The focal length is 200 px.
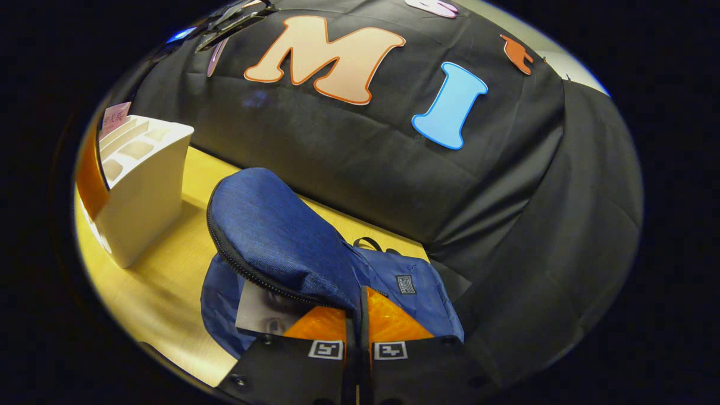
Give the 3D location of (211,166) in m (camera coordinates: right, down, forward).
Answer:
(-0.483, -0.139, 0.479)

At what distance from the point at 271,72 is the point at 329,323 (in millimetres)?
602

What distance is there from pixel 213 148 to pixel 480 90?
905 mm

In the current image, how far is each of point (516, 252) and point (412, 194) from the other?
44.5 centimetres

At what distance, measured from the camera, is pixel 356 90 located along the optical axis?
415 millimetres

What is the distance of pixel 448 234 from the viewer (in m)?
0.621

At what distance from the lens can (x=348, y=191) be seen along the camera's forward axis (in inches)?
22.64

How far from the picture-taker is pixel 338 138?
0.488m

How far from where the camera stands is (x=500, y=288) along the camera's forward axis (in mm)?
464

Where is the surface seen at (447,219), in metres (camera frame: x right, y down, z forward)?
(0.296, 0.064, 0.599)

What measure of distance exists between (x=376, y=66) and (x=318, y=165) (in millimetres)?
361

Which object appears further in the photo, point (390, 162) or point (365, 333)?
point (390, 162)

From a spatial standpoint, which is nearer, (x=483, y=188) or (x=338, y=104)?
(x=338, y=104)

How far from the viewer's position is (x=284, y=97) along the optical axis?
0.421 m

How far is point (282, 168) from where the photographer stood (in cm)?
55.1

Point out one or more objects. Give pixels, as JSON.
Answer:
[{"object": "book", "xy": [265, 313]}]

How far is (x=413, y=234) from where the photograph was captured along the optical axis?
25.32 inches

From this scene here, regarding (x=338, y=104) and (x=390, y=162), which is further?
(x=390, y=162)
